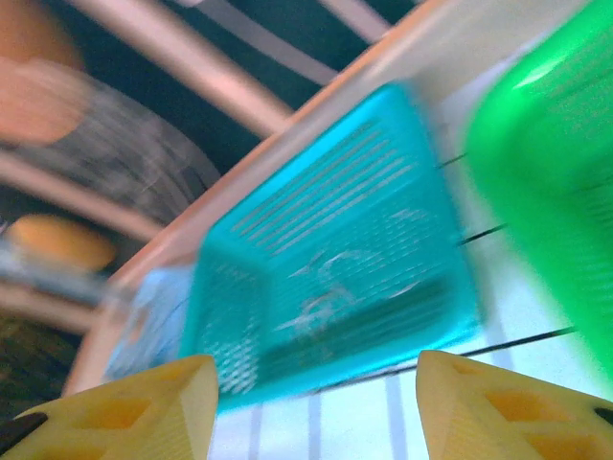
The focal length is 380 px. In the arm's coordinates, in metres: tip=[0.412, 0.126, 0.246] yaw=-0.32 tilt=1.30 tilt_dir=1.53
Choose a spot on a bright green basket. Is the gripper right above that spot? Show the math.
Bright green basket: at (539, 146)
Spot straight below the gripper: below the image
Gap right in the image ≈ 0.066 m
Gap up in the image ≈ 0.200 m
Image right, in the arm's axes = (cos(yaw), sin(yaw)) = (cos(-0.32), sin(-0.32)) = (0.949, -0.315)
Image up, in the arm's axes = (-sin(yaw), cos(yaw)) = (0.315, 0.949)
Move = gap right × image right + gap up × image up = 0.066 × (0.949, -0.315) + 0.200 × (0.315, 0.949) = (0.126, 0.169) m
Goal = tip + move = (0.412, 0.126) + (0.126, 0.169) = (0.538, 0.295) m
Distance to move = √(0.126² + 0.169²) = 0.211 m
Lined up (within 0.02 m)? 0.211 ≥ 0.02, so no
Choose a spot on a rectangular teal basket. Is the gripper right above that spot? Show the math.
Rectangular teal basket: at (332, 275)
Spot straight below the gripper: below the image
Gap right in the image ≈ -0.183 m
Gap up in the image ≈ 0.229 m
Image right, in the arm's axes = (cos(yaw), sin(yaw)) = (cos(-0.32), sin(-0.32)) = (0.949, -0.315)
Image up, in the arm's axes = (-sin(yaw), cos(yaw)) = (0.315, 0.949)
Move = gap right × image right + gap up × image up = -0.183 × (0.949, -0.315) + 0.229 × (0.315, 0.949) = (-0.102, 0.275) m
Goal = tip + move = (0.412, 0.126) + (-0.102, 0.275) = (0.310, 0.401) m
Distance to move = √((-0.102)² + 0.275²) = 0.293 m
Lined up (within 0.02 m)? 0.293 ≥ 0.02, so no
